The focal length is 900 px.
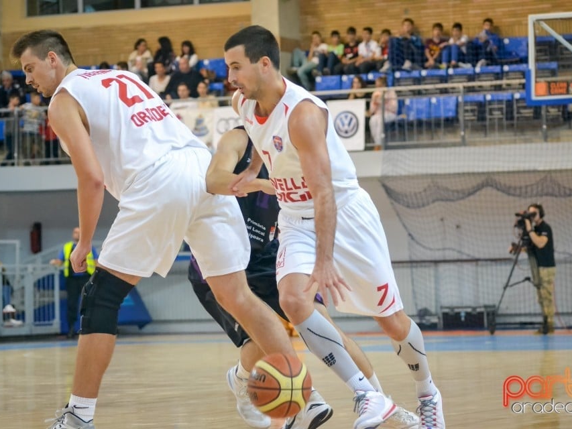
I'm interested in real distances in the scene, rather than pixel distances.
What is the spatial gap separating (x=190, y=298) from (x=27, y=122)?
16.5 ft

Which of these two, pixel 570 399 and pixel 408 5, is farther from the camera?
pixel 408 5

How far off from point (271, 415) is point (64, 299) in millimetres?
14714

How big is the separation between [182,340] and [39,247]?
6.34 metres

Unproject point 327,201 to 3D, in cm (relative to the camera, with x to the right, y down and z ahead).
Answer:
(20, -6, 441)

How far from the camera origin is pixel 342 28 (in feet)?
74.1

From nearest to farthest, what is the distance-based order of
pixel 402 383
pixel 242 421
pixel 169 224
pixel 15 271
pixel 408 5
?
pixel 169 224, pixel 242 421, pixel 402 383, pixel 15 271, pixel 408 5

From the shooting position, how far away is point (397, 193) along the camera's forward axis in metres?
18.0

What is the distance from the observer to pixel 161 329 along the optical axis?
63.7ft

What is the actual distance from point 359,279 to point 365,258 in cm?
12

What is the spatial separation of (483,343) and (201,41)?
13147 millimetres

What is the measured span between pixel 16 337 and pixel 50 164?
396 cm

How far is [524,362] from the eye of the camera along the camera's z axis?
9.51 meters

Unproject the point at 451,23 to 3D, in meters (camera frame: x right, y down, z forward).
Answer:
(3.99, -4.60, 21.61)

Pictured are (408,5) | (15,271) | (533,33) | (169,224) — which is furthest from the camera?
(408,5)

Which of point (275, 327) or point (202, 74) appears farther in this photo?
point (202, 74)

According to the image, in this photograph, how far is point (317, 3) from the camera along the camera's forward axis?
2282 cm

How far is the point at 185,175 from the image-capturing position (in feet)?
15.9

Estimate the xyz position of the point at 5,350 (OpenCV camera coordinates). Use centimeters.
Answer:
(-444, 214, 1420)

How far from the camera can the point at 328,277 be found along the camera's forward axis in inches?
170

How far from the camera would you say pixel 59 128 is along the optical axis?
463 centimetres

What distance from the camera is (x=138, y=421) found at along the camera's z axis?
580 cm

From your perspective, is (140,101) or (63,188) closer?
(140,101)
